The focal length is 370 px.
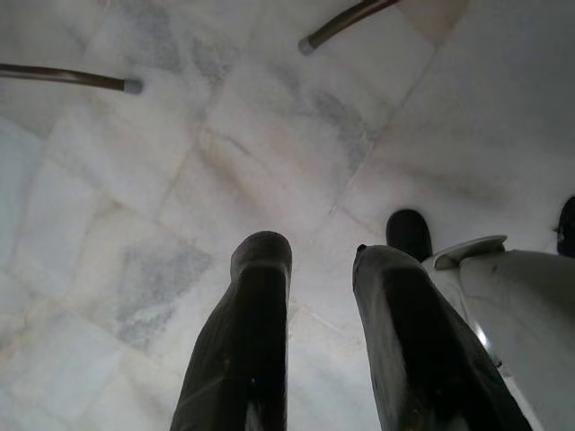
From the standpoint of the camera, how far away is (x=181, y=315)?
28.38 inches

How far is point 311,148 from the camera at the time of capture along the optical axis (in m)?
0.65

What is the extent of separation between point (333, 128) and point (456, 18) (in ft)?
0.86

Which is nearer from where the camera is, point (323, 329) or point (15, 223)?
point (323, 329)

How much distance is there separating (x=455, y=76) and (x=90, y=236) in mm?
751

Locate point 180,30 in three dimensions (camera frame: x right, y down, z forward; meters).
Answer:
(-0.202, -0.337, 0.664)

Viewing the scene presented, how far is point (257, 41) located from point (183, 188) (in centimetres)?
29.8

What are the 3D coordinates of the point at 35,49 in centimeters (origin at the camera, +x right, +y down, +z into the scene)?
(-52.1, -33.7, 74.2)

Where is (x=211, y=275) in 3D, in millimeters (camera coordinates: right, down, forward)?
(-154, 118, 713)

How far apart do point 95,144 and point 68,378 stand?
0.51 m

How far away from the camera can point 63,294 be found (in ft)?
2.53

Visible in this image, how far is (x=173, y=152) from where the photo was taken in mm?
688

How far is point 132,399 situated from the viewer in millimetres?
760

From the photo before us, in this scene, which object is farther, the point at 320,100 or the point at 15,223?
the point at 15,223

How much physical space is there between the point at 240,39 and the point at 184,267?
17.15 inches

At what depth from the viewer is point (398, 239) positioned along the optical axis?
1.999 feet

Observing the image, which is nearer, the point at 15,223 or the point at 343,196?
the point at 343,196

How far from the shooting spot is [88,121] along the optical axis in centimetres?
71.9

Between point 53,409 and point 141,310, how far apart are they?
344mm

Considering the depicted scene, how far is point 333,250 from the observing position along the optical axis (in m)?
0.66

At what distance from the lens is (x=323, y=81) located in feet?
2.09
